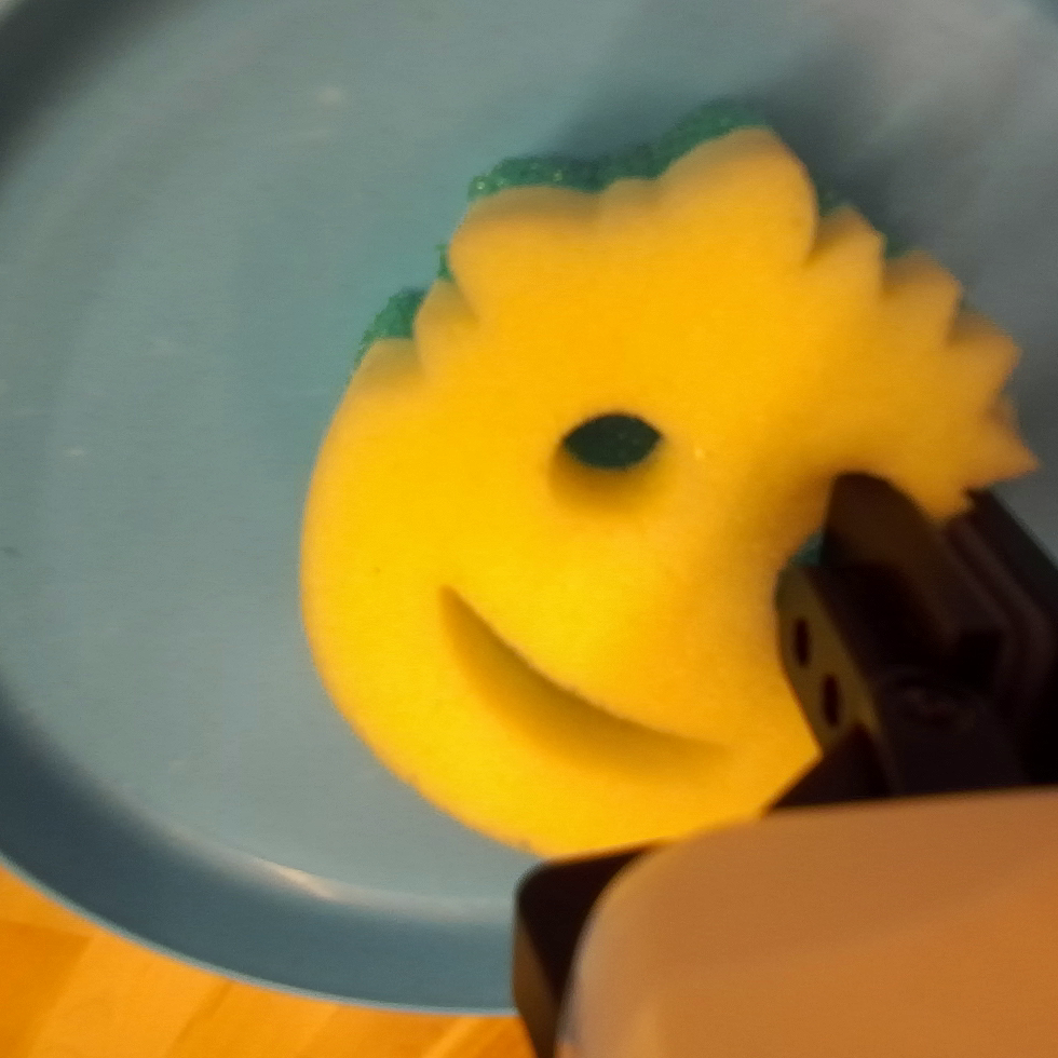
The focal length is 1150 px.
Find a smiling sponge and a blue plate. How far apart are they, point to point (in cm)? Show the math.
Smiling sponge: pixel (670, 350), depth ≈ 13.9 cm
Blue plate: pixel (166, 176), depth ≈ 16.1 cm
Offset across the image ≈ 7.2 cm
Depth offset = 16.1 − 13.9 = 2.2 cm
Total distance = √(offset across the image² + depth offset²) = √(7.2² + 2.2²) = 7.5 cm
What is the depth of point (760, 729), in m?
0.163
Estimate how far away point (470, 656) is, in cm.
16.2
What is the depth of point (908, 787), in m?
0.101
